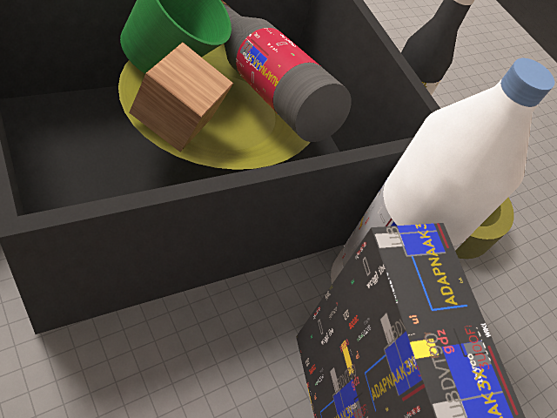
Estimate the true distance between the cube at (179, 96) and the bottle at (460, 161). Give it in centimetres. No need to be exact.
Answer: 23cm
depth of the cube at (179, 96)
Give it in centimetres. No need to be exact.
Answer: 44cm
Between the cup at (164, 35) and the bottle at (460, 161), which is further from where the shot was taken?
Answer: the cup
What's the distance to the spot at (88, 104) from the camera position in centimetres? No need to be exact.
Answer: 64cm
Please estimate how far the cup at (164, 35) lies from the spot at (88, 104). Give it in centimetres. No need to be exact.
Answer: 20cm
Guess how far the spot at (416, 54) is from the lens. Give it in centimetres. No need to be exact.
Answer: 61cm
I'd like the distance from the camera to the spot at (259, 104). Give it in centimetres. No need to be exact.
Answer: 58cm
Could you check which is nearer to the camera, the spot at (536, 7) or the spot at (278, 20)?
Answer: the spot at (278, 20)
